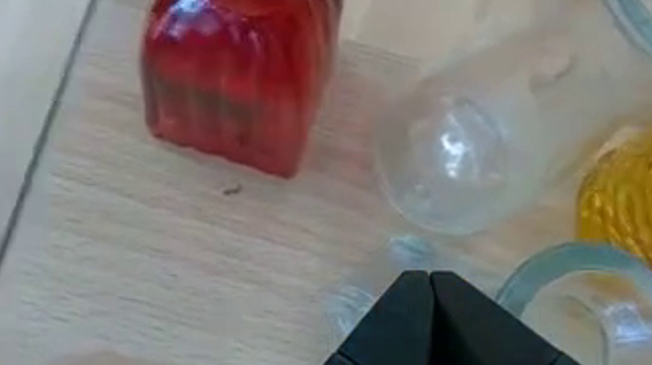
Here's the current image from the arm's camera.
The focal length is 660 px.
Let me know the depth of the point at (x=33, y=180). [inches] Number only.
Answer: 8.7
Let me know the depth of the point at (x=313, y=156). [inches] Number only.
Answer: 9.2
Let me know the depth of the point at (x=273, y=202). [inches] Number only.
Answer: 9.0
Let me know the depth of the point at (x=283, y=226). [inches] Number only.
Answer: 9.0
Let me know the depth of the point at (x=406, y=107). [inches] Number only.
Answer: 9.6
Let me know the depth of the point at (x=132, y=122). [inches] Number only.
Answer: 9.0
